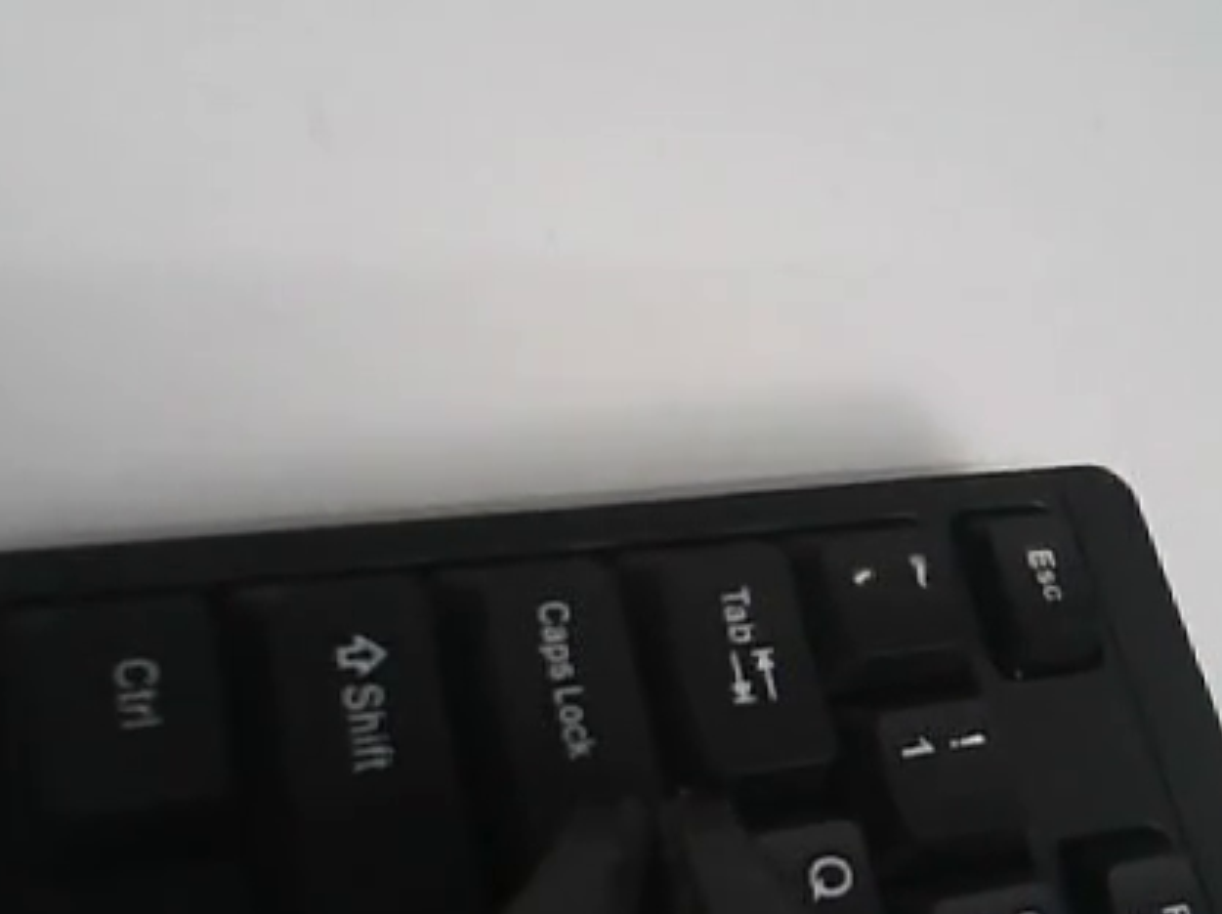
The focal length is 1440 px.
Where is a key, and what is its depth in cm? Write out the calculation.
Position in the image: (109, 681)
Opposite edges: (101, 605), (131, 814)
Apparent size = sqrt((131 - 101)^2 + (814 - 605)^2) = 211 px
True size ≈ 1.8 cm
Distance = focal length * true size / apparent size = 1440 * 1.8 / 211 = 12.3 cm
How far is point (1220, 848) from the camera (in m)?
0.153
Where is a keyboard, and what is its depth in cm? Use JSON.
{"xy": [153, 818], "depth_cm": 11.9}
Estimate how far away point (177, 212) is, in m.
0.159
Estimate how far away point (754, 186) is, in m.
0.191
